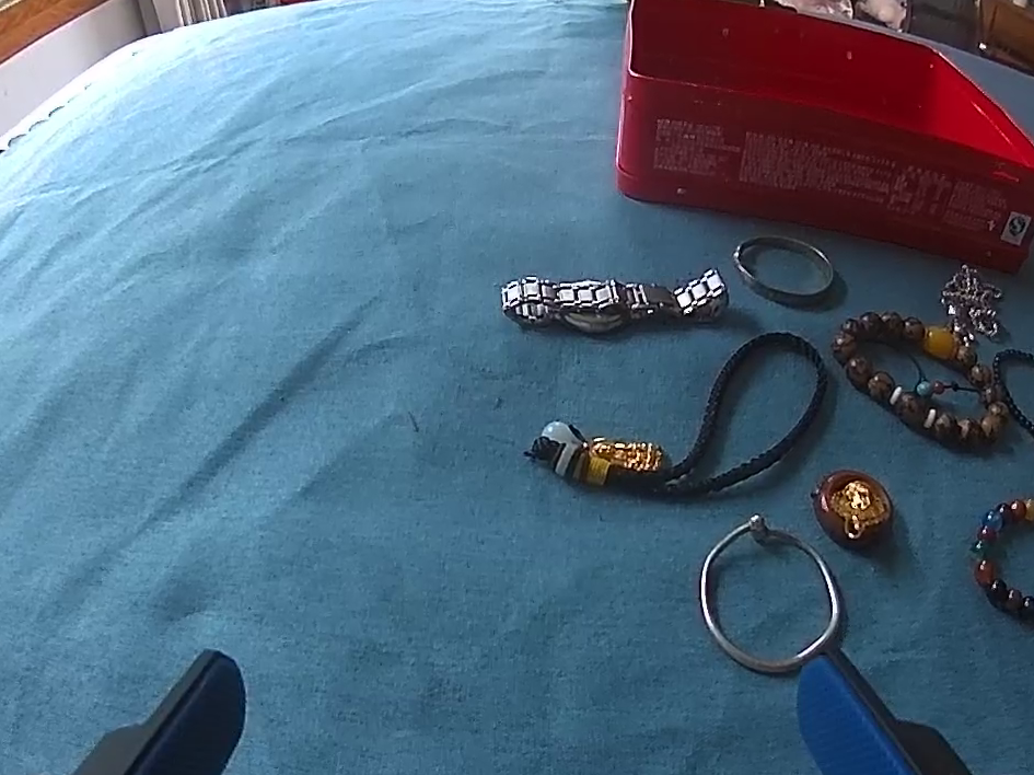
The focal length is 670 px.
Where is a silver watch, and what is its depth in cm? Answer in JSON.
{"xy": [594, 305], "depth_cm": 26.0}
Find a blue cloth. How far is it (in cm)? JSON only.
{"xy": [199, 380], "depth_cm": 25.2}
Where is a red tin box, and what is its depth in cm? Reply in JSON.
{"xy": [770, 113], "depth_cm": 27.1}
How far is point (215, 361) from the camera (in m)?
0.26
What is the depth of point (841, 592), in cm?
19.4
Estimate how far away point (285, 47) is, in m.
0.54
